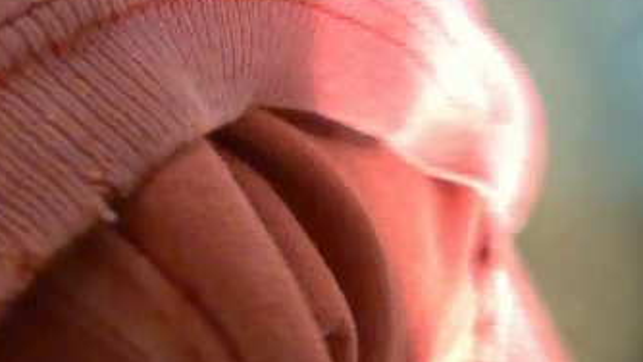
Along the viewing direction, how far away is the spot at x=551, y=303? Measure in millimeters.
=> Close to 352mm.
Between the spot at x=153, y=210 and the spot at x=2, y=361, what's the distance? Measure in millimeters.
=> ~27mm
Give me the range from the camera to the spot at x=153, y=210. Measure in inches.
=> The depth is 2.9in.
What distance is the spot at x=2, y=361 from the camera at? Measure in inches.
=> Its depth is about 2.9in.
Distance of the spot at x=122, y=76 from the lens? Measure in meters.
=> 0.074m.
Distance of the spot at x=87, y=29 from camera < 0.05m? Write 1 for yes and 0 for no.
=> 0
